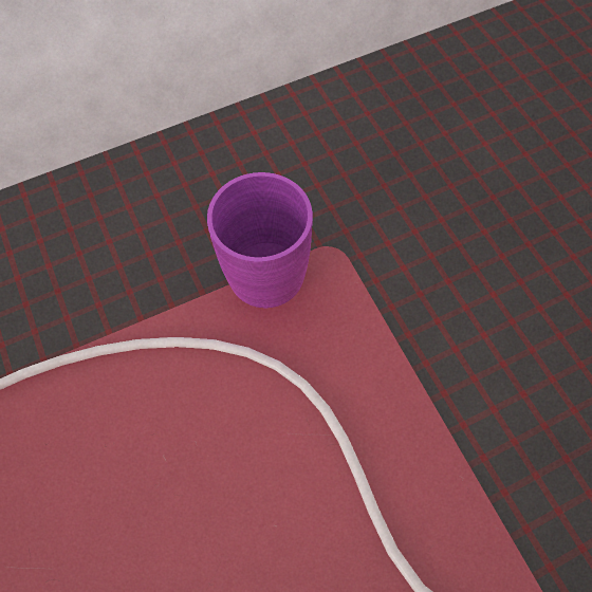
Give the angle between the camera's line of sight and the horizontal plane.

65 deg

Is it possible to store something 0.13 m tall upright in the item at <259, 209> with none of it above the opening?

Nope

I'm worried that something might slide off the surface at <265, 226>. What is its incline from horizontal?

84 deg

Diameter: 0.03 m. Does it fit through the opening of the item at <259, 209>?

Yep

